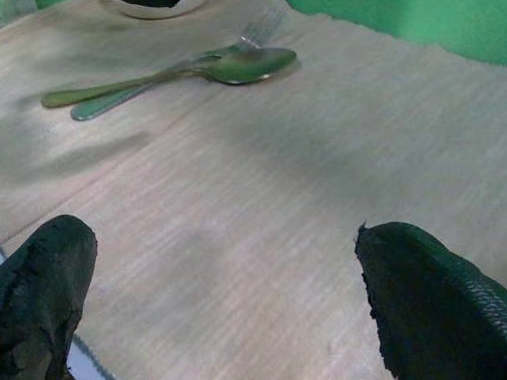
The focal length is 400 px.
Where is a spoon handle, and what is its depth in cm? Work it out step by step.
Position in the image: (56, 98)
Endpoints: (41, 102), (193, 73)
Span in pixels = sqrt((193 - 41)^2 + (102 - 73)^2) = 155 px
Real span ≈ 11.8 cm
Distance = focal length * real span / span in pixels = 400 * 11.8 / 155 = 30.5 cm
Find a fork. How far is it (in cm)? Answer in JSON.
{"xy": [262, 26], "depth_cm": 35.4}
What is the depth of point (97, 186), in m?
0.243
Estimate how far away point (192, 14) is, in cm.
38.3
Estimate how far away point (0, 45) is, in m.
0.377
